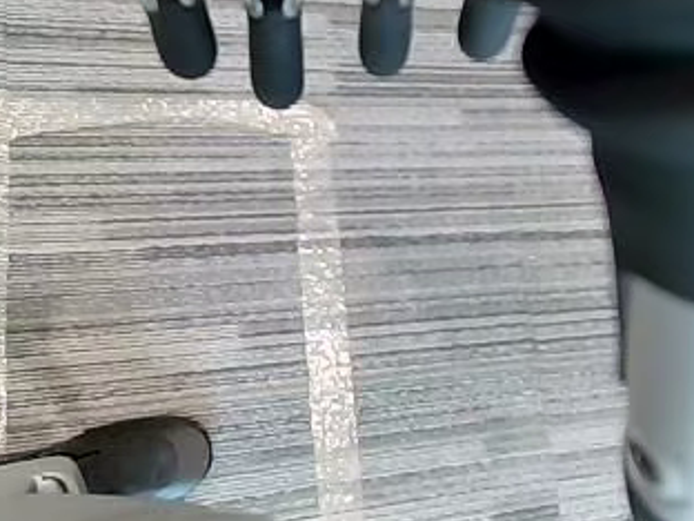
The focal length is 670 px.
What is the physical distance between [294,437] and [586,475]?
0.913ft

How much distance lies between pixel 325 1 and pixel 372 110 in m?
0.118

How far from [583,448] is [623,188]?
2.100ft

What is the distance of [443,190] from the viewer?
644mm

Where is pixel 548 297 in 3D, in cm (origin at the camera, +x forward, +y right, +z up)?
(65.7, 19.7, -3.4)

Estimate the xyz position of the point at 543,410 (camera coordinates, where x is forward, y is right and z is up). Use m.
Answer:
(0.637, 0.184, -0.138)

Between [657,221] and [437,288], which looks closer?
[657,221]

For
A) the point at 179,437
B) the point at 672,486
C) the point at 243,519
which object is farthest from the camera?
the point at 179,437

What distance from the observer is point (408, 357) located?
1.995 feet

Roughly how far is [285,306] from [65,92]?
10.24 inches

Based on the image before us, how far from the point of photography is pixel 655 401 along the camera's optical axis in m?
0.076

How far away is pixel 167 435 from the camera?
522 mm

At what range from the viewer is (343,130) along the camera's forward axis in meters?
0.625

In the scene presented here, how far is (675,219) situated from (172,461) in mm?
497

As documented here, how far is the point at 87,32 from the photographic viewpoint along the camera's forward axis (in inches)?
22.55

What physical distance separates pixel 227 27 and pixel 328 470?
0.402 metres

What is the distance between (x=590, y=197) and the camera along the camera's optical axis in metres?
0.692

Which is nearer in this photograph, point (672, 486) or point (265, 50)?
point (672, 486)

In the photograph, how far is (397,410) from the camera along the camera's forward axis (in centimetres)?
59.8

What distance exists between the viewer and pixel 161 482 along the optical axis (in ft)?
1.629

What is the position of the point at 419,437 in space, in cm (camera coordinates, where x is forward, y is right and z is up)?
(60.0, 6.4, -15.3)

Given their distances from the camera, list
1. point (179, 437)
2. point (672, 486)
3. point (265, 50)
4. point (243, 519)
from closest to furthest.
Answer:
1. point (672, 486)
2. point (265, 50)
3. point (243, 519)
4. point (179, 437)

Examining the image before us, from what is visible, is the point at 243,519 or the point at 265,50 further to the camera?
the point at 243,519
